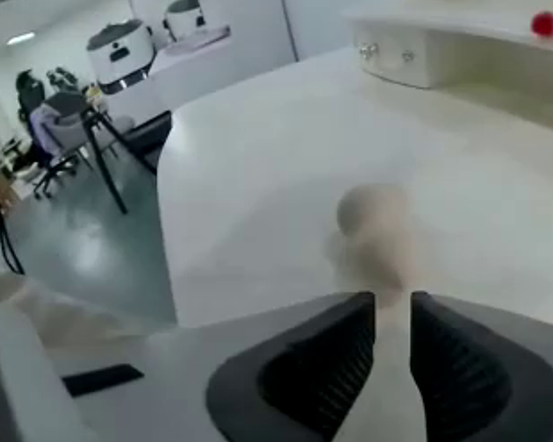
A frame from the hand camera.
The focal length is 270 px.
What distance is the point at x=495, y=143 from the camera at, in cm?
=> 16.2 cm
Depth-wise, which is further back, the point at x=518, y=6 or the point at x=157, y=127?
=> the point at x=157, y=127
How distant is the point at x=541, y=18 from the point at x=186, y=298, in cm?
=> 29.7 cm
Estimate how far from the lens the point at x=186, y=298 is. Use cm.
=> 18.7 cm
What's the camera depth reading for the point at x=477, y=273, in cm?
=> 11.5 cm
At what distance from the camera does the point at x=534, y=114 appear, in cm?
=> 16.1 cm
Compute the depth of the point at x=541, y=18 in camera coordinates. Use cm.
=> 8.2 cm
